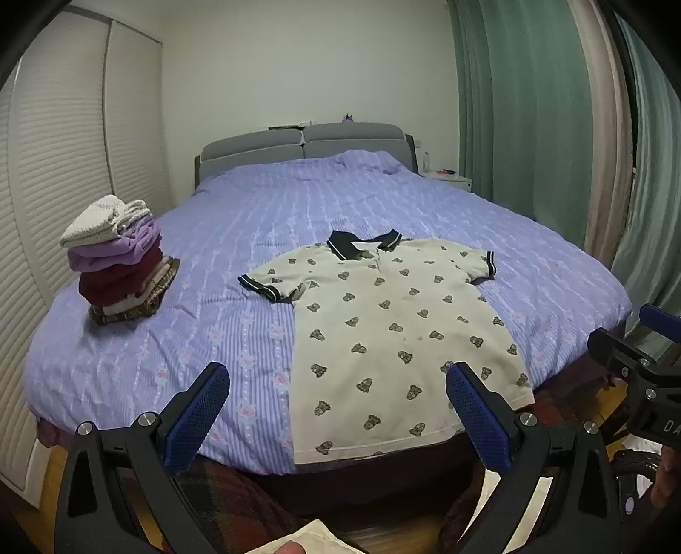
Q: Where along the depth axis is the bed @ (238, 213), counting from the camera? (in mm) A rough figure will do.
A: 902mm
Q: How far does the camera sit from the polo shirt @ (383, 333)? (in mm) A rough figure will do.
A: 381mm
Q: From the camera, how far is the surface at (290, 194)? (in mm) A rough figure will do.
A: 1080mm
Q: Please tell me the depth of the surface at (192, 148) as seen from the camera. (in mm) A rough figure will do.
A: 1950mm
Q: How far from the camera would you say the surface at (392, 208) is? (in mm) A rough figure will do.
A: 828mm
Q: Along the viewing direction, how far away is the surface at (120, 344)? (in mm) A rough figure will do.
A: 358mm
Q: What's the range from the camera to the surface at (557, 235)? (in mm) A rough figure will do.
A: 631mm
